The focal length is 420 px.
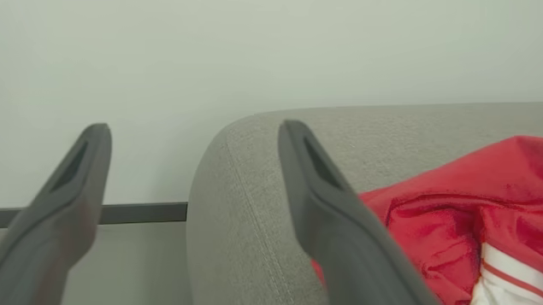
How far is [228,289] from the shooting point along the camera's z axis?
1.322ft

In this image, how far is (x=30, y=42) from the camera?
0.630m

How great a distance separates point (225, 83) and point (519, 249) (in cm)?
56.7

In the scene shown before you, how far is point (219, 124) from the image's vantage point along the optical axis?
0.802 metres

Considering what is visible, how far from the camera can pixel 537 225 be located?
27.5 centimetres

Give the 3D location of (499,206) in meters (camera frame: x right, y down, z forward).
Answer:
(0.130, 0.031, 0.280)

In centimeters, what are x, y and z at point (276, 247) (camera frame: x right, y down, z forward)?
(0.3, 8.1, 37.2)

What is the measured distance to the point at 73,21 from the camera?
2.086ft

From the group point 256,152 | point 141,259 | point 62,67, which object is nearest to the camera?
point 256,152

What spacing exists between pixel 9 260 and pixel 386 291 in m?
0.062

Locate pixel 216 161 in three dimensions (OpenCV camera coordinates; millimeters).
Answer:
(-67, 11, 518)

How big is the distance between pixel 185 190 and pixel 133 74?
27.4cm

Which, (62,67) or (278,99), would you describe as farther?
(278,99)

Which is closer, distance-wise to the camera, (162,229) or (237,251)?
(237,251)

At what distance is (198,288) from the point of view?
49.4 centimetres

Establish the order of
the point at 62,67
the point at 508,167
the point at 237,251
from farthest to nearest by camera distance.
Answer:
1. the point at 62,67
2. the point at 237,251
3. the point at 508,167

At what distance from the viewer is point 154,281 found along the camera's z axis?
759mm

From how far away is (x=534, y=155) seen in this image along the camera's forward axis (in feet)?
0.924

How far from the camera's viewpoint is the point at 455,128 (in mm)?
546

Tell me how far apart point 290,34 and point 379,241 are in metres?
0.703

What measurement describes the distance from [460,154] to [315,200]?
0.430m

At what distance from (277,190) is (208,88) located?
15.33 inches

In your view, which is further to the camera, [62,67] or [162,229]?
[162,229]
